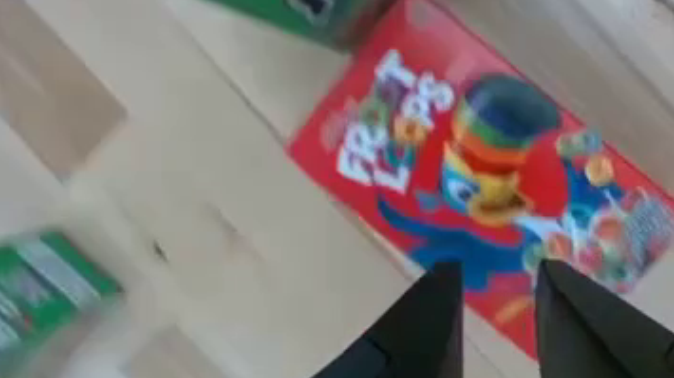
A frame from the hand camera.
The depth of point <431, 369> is 0.07 meters.
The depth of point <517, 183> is 0.18 meters.
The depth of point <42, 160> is 0.29 meters.
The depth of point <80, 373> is 0.31 meters.
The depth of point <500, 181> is 0.19 meters.
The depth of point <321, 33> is 0.19 meters.
